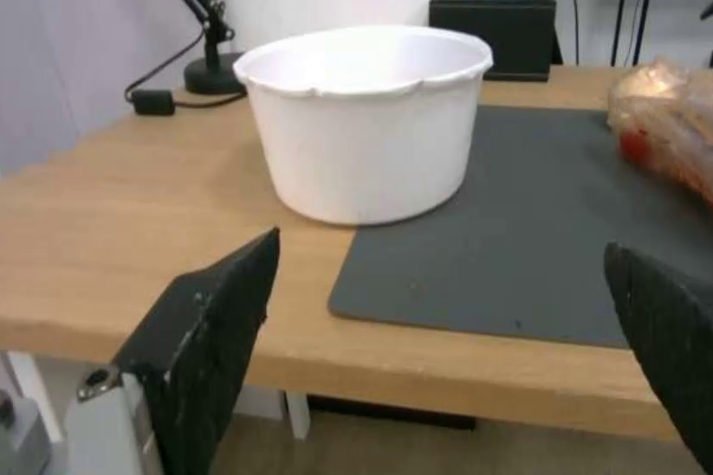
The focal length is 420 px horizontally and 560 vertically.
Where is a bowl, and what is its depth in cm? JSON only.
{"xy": [366, 114], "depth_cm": 30.3}
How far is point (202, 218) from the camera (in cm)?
37.7
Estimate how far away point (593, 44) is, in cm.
280.5
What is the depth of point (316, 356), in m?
0.258
